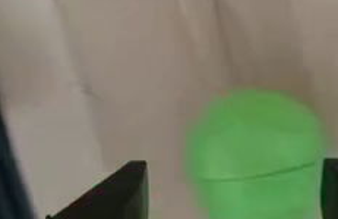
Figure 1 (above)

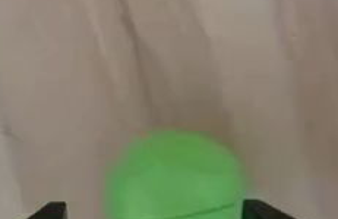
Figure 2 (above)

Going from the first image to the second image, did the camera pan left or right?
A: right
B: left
A
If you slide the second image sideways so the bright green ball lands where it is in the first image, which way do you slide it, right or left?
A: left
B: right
B
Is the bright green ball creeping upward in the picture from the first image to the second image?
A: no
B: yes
A
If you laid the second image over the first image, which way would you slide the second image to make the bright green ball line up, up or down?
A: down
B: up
B
